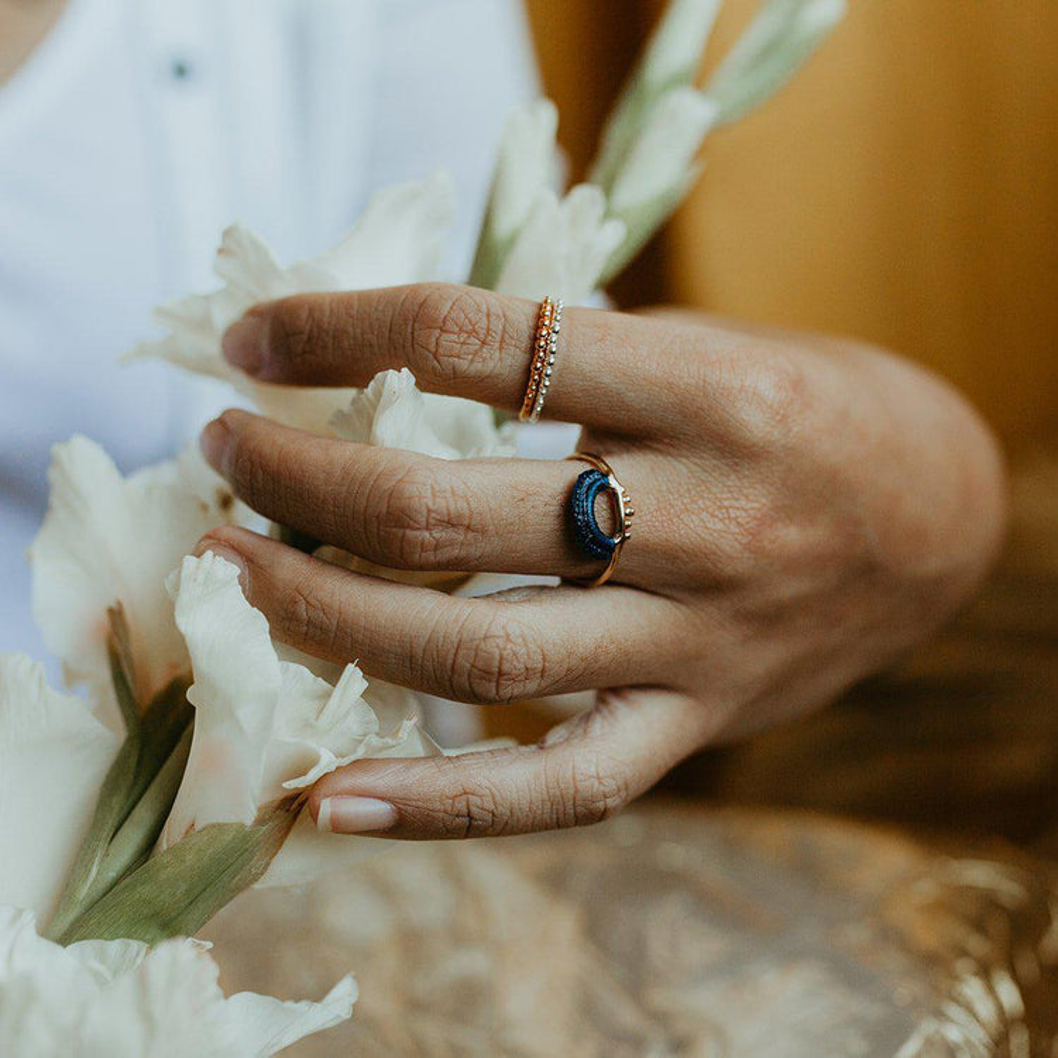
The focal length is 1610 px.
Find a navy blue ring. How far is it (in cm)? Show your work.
Pixel: (588, 518)
Edge pixels: (586, 470), (596, 557)
Apparent size = √((596 - 586)² + (557 - 470)²) = 88 px
True size ≈ 1.3 cm
Depth = focal length · true size / apparent size = 1610 · 1.3 / 88 = 23.8 cm
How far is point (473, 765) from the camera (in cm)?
23.5
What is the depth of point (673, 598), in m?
0.261
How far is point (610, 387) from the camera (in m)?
0.243
